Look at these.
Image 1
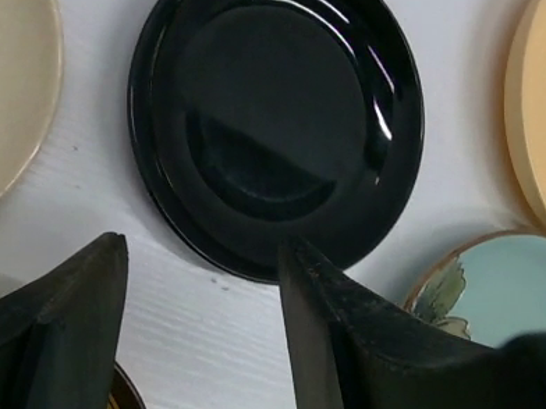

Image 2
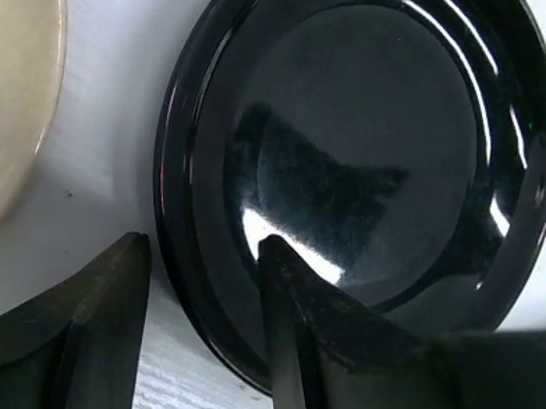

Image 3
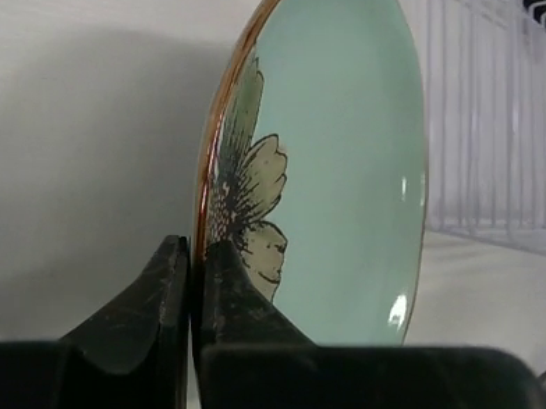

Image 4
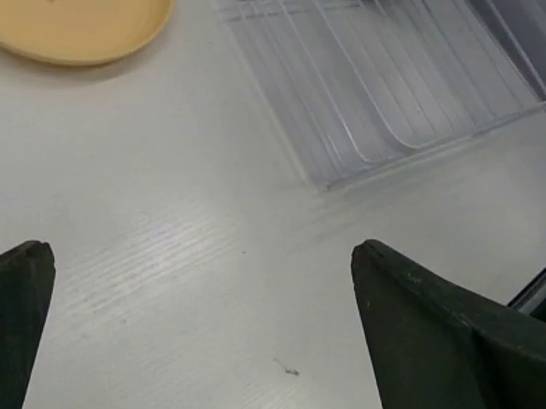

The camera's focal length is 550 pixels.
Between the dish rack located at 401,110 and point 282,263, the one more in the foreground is point 282,263.
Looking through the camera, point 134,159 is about 40.7cm away.
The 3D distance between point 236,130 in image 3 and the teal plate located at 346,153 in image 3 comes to 8.9cm.
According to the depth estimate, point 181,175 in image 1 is 22.0cm from the camera.
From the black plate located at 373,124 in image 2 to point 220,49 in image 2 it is 6.3cm.
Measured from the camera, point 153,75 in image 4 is 44.6cm away.
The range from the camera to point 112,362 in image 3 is 6.8cm.
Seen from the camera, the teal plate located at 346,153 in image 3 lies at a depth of 23.0cm.
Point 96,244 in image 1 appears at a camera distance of 13.7cm.
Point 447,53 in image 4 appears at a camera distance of 68.0cm.
